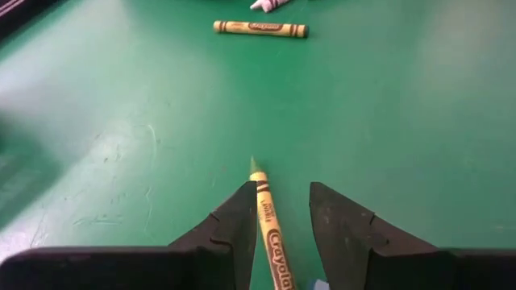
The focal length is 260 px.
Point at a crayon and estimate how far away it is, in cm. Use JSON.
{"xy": [291, 31], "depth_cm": 19.6}
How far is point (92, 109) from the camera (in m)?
0.197
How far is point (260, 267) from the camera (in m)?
0.119
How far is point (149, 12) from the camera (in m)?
0.260
